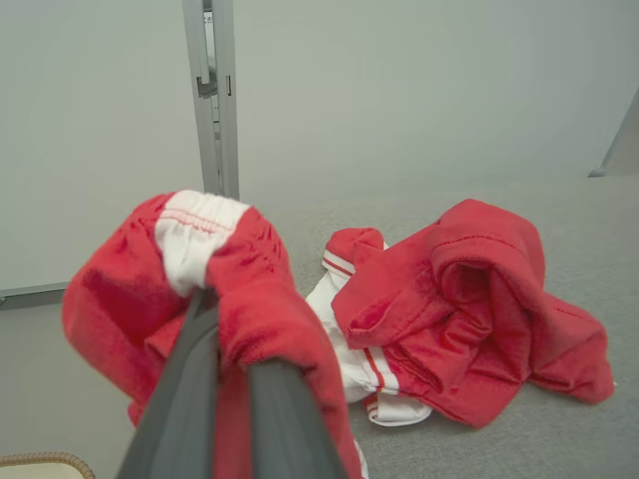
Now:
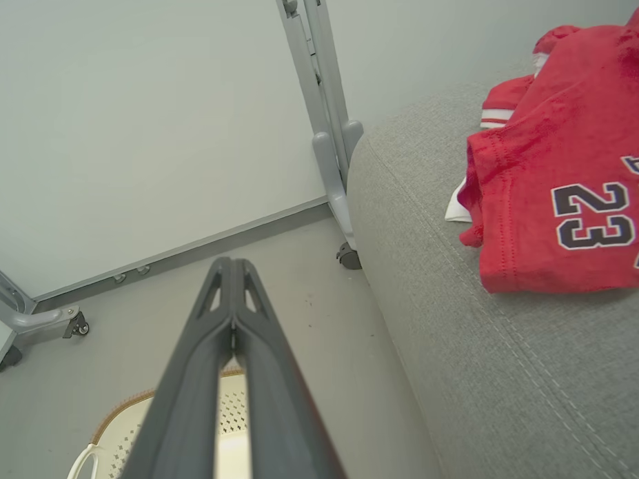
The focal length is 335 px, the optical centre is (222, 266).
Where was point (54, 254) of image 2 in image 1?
out of view
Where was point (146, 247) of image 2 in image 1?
[4, 278]
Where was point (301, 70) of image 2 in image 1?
[202, 149]
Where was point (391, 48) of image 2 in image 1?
[282, 154]
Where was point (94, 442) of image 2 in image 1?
out of view
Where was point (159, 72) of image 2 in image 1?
[57, 105]
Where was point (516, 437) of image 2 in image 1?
out of view
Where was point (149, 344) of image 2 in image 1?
out of view
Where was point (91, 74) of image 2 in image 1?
out of view
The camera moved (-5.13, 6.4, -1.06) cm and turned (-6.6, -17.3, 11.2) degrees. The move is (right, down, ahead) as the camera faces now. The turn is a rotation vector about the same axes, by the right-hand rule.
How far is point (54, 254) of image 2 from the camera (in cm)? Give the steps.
Match in image 1: out of view, so can't triangulate
Depth by eye: about 99.3 cm
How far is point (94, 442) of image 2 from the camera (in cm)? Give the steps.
Match in image 1: out of view, so can't triangulate
Depth by eye: about 50.1 cm
